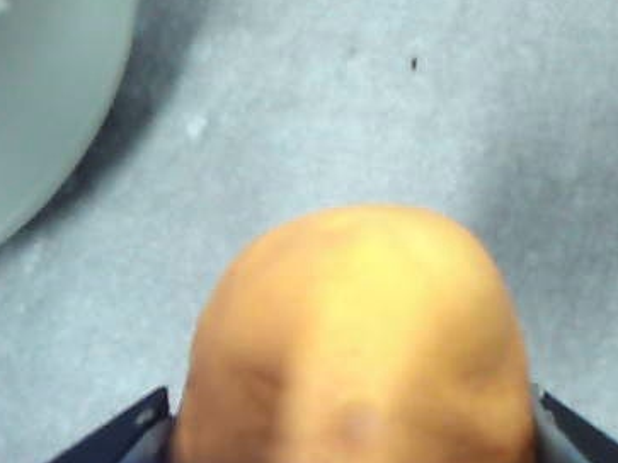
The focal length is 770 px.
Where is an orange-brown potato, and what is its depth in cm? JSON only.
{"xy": [351, 453], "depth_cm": 9.3}
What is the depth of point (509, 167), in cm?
27.9
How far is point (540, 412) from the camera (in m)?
0.120
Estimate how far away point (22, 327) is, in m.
0.299
